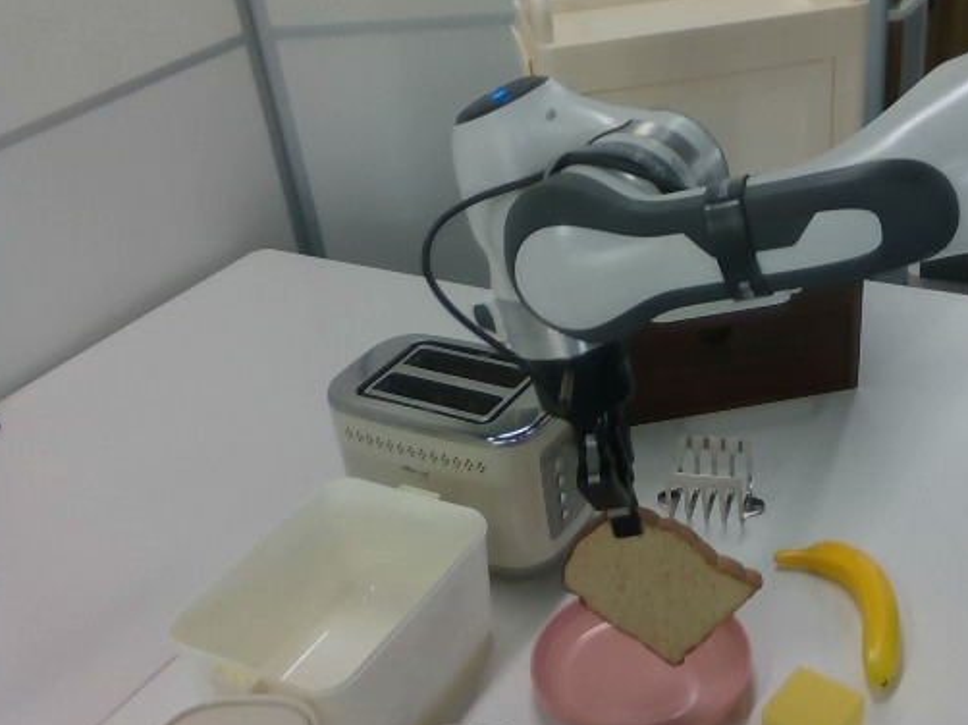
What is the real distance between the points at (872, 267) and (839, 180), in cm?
5.1
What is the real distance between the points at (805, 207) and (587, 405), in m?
0.280
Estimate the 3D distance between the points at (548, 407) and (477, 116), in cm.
22.0
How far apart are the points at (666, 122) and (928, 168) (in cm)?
20.0
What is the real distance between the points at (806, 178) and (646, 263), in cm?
9.8
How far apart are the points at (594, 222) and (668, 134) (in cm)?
11.2
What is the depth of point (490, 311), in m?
0.857
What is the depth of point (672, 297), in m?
0.658
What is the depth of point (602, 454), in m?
0.858
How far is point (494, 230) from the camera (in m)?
0.775
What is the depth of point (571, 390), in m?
0.835
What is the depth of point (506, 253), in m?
0.687
